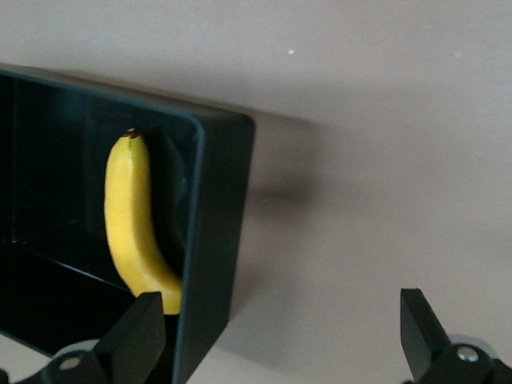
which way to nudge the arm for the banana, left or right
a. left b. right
a. left
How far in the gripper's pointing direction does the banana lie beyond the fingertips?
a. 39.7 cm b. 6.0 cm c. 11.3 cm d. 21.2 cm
d. 21.2 cm
